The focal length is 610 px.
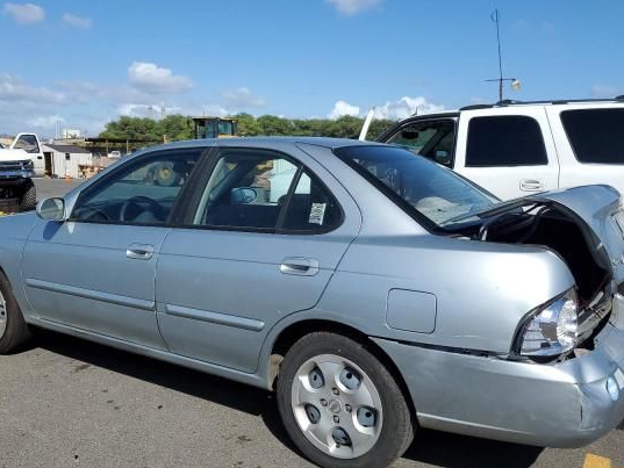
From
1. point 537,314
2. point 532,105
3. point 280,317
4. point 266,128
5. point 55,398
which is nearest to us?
point 537,314

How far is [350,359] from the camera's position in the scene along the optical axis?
2.80 m

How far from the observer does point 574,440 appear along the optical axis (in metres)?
2.48

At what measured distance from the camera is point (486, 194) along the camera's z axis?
3.93 m

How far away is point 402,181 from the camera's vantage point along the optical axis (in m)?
3.26

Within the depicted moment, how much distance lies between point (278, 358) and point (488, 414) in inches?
42.9

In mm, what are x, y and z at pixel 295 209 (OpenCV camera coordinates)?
(-84, -126, 3132)

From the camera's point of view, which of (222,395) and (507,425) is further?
(222,395)

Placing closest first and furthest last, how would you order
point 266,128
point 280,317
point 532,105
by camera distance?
point 280,317
point 532,105
point 266,128

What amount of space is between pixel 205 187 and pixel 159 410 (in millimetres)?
1369

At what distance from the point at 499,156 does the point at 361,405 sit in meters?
4.22

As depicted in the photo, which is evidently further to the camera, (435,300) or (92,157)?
(92,157)

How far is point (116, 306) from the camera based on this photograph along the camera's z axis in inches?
144

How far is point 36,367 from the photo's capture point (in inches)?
170

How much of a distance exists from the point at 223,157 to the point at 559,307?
2001 millimetres

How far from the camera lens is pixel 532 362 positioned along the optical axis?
244cm

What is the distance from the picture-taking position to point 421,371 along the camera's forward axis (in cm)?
262

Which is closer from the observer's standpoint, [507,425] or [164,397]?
[507,425]

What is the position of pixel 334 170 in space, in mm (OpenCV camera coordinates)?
(112, -326, 3104)

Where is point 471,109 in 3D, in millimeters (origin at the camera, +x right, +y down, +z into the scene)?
(1706, -1335, 6566)

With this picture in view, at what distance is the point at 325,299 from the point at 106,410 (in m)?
1.72

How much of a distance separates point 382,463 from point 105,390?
2.00 meters

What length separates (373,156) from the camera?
343 centimetres
